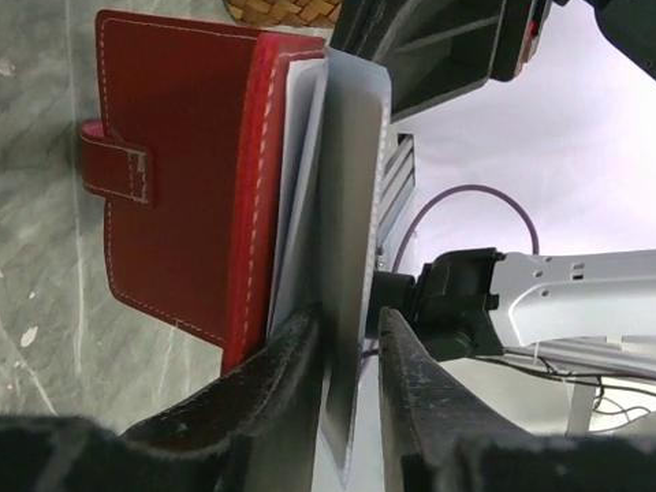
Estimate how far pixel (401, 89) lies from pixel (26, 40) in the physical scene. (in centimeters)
Around 13.0 cm, point to point.

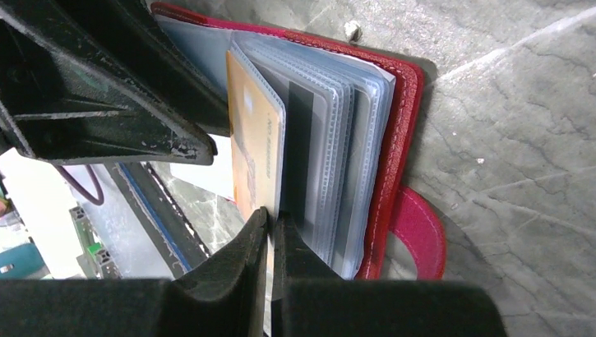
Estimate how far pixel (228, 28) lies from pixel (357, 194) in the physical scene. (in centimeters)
Around 9.3 cm, point to point.

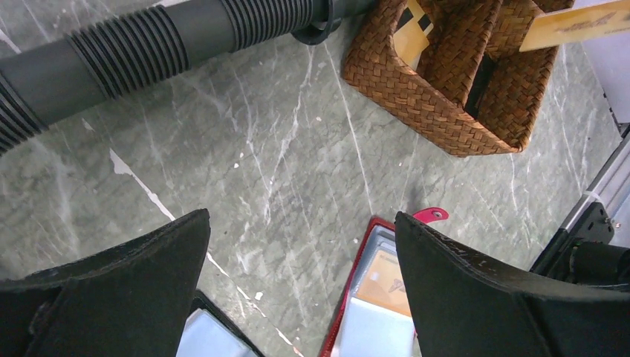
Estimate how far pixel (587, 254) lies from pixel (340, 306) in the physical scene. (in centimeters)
Around 37.2 cm, point to point.

